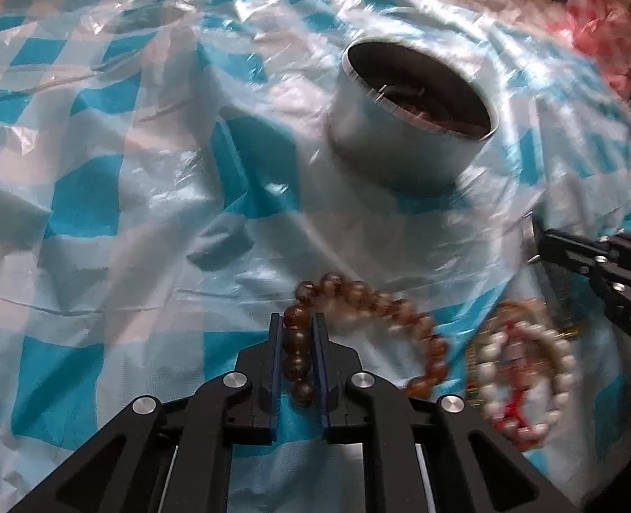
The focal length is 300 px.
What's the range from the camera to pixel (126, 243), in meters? Approximately 0.11 meters.
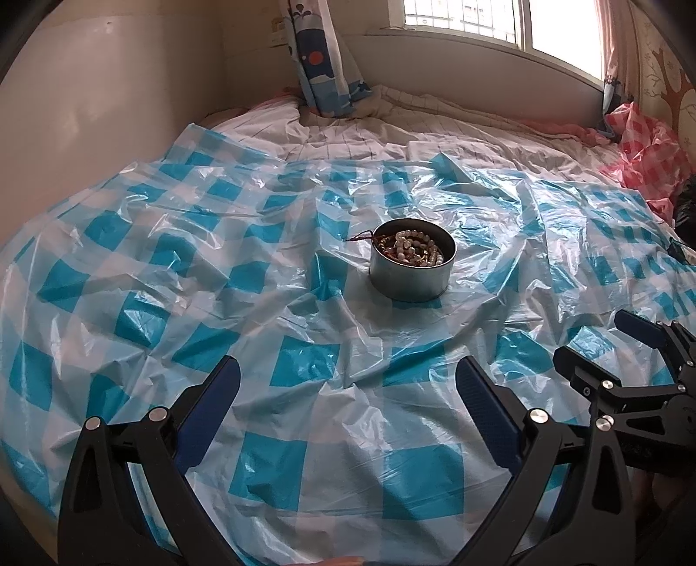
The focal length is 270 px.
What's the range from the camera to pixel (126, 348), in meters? Approximately 0.20 meters.
